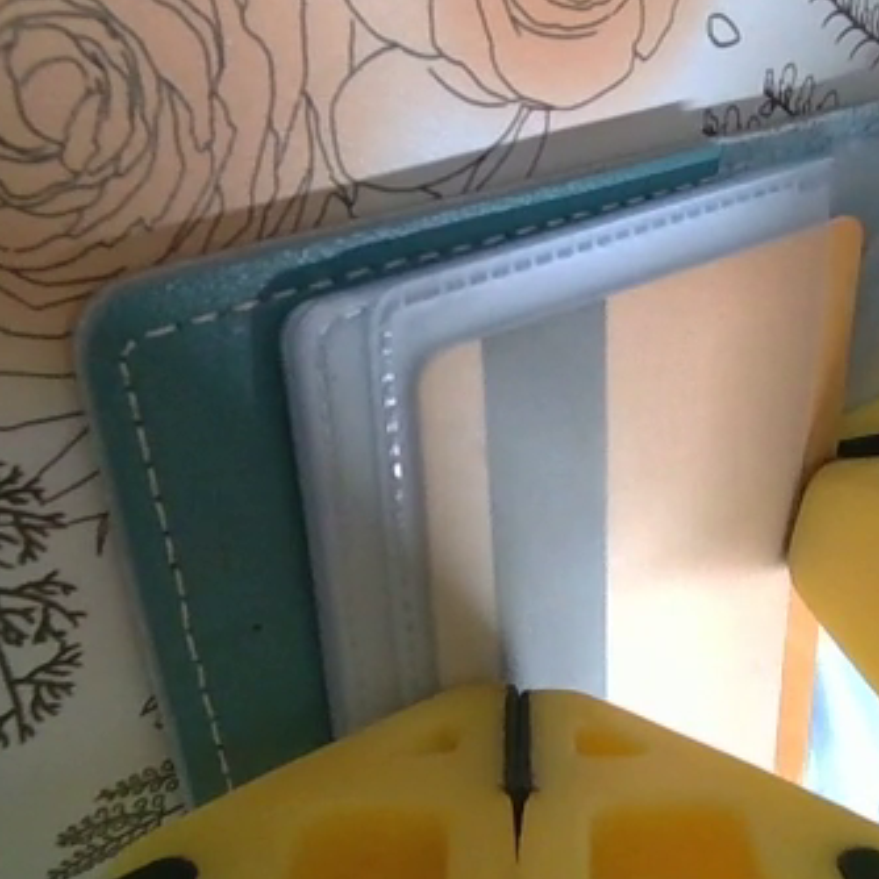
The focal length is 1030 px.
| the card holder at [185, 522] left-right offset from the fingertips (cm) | 2.5 to the left |
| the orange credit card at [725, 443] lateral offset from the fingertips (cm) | 2.2 to the right |
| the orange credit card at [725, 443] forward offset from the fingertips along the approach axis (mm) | 22 |
